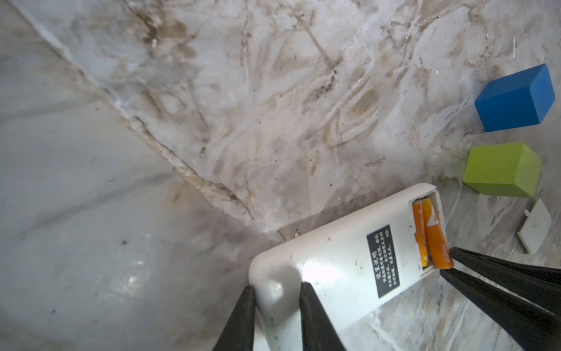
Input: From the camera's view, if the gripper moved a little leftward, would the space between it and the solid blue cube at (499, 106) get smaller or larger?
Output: larger
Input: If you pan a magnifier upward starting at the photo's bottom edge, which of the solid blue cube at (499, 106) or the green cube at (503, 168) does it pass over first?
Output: the green cube
